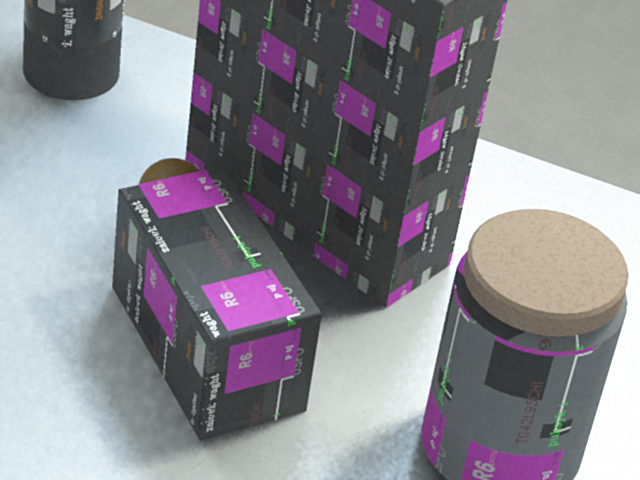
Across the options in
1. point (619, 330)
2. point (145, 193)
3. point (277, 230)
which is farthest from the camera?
point (277, 230)

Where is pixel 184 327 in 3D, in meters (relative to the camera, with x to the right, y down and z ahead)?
(-0.068, 0.044, 1.009)

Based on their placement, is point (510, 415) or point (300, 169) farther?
point (300, 169)

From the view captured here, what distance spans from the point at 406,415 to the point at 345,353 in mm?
53

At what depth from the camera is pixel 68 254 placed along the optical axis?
112.0 cm

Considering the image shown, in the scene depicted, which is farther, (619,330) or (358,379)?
(358,379)

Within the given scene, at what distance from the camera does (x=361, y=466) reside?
1.026 metres

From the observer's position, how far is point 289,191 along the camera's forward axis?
3.710 feet

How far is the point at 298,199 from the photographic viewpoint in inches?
44.42

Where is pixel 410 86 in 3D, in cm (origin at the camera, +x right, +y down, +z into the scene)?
(4.6, -7.8, 102.3)

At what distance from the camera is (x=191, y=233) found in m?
1.036

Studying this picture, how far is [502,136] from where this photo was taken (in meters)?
2.778

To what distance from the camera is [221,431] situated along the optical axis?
3.374 feet

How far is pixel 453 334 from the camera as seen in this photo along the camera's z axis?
97.3 cm

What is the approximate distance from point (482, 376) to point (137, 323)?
21.0cm

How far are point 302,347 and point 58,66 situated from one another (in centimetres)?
29.1

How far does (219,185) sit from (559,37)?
6.460ft

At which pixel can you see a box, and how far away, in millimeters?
(214, 302), 999 millimeters
